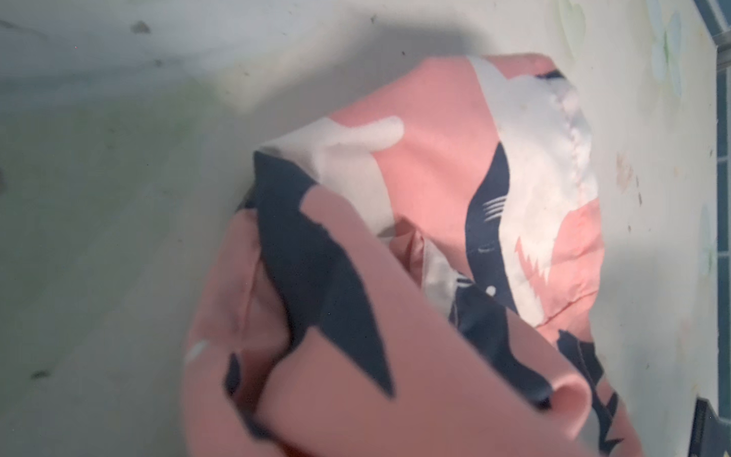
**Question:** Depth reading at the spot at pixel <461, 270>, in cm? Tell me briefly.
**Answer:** I'd estimate 11.2 cm.

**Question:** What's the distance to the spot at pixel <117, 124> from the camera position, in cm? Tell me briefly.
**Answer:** Roughly 8.2 cm from the viewpoint.

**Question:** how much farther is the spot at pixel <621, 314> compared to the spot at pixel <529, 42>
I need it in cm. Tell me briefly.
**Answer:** Around 4.6 cm deeper.

